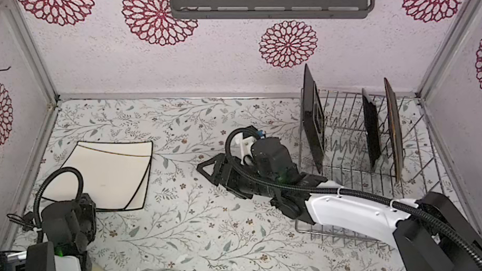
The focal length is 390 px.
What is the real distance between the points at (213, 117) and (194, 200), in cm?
28.6
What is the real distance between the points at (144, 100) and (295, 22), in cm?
51.3
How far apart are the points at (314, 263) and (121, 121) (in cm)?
67.0
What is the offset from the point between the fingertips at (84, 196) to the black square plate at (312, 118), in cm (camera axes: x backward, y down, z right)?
1.6, -18.5, 54.2
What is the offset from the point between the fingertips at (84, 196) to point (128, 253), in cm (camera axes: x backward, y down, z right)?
2.3, 13.0, 11.0
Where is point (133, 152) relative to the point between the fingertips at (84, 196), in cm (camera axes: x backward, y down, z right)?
-13.8, -9.8, 8.6
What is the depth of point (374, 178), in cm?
102.7
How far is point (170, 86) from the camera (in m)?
1.258
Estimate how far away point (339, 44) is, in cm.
114.9
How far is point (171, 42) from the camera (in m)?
1.132
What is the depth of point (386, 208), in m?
0.547
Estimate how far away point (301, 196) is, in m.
0.665
